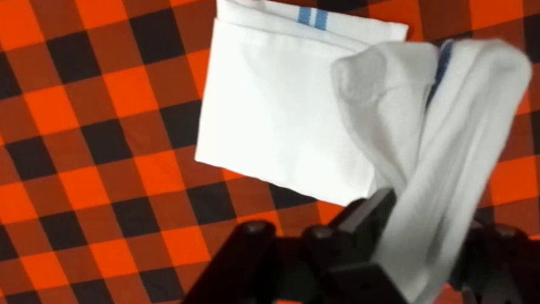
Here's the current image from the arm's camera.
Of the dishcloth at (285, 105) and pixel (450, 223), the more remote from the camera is the dishcloth at (285, 105).
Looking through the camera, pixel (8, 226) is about 19 inches away.
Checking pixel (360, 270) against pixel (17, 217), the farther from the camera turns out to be pixel (17, 217).
